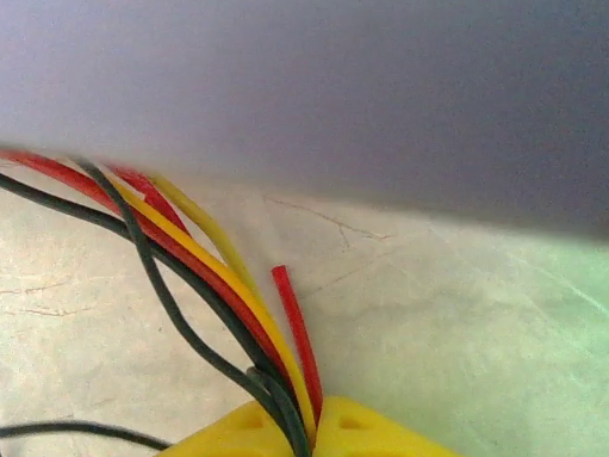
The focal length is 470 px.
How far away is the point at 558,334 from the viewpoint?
8.9 centimetres

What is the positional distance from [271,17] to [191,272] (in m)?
0.06

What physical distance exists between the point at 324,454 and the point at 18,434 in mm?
82

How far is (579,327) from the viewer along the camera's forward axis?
8.8 cm

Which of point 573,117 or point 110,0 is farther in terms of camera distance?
point 110,0

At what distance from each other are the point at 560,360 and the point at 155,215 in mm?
81

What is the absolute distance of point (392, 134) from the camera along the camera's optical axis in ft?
0.32

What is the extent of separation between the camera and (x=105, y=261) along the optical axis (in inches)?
4.20

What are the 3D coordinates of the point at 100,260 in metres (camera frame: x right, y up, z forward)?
(-0.047, -0.007, 0.107)

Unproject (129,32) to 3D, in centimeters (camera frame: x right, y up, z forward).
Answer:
(-4.1, 4.6, 11.1)

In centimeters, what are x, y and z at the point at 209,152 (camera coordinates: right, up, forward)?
(-2.1, 1.7, 10.5)

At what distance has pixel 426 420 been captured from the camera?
0.09 metres

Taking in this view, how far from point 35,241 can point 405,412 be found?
3.66 inches

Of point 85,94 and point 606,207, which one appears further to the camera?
point 85,94

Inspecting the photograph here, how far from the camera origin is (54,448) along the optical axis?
105 mm

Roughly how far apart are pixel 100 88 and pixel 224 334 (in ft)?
0.21

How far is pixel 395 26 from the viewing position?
0.10 m

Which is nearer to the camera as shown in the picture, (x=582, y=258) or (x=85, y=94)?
(x=582, y=258)

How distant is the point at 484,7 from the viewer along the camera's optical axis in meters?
0.10

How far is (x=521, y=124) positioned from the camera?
0.09 metres

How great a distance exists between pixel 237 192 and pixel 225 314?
30 mm
